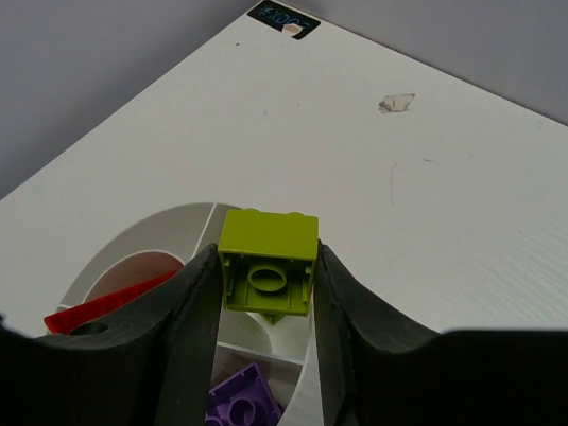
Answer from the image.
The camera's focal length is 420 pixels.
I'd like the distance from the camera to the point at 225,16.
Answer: Roughly 552 mm.
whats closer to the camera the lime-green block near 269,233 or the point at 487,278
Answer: That would be the lime-green block near 269,233.
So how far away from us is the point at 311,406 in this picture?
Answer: Close to 168 mm.
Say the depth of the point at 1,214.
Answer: 457 mm.
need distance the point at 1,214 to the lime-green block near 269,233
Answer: It's about 445 mm.
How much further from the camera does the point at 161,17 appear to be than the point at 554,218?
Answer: The point at 161,17 is 243 mm farther back.
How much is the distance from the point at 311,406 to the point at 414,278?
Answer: Around 132 mm, point to point.
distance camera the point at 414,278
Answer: The camera is 271 mm from the point at 414,278.
